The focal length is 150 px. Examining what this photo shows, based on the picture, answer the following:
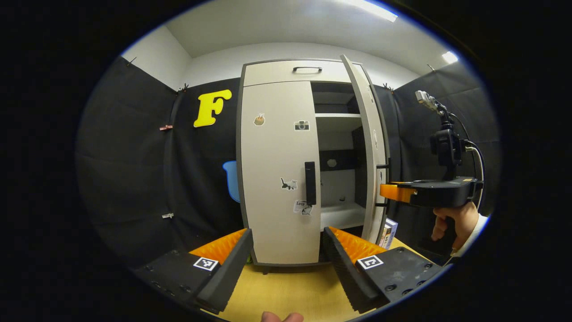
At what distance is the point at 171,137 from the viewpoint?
78.3 centimetres

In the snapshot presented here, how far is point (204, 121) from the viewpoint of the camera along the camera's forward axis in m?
0.84

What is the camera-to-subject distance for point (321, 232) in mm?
465

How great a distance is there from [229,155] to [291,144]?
53.8 cm

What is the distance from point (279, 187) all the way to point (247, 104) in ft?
1.14

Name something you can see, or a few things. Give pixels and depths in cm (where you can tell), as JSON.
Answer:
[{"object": "shoe cabinet", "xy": [277, 170], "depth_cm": 45.6}, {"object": "bare shelves", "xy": [342, 214], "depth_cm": 58.5}, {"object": "yellow-wood table", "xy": [286, 290]}]

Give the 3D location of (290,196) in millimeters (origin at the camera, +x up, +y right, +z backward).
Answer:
(-124, 15, -454)

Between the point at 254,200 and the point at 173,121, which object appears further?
the point at 173,121

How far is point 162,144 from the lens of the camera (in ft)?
2.41

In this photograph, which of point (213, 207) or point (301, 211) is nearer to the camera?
point (301, 211)

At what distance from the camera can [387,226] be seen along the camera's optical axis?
50.4cm

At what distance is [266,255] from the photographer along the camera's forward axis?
46.0 centimetres

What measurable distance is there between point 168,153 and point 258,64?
2.869 feet

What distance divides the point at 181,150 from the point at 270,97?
2.577 feet

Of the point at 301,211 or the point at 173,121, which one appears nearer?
the point at 301,211

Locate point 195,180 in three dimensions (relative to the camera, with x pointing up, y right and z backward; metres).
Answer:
(-0.134, -0.613, -0.831)

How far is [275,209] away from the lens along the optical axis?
0.46 meters

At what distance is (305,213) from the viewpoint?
0.45 meters
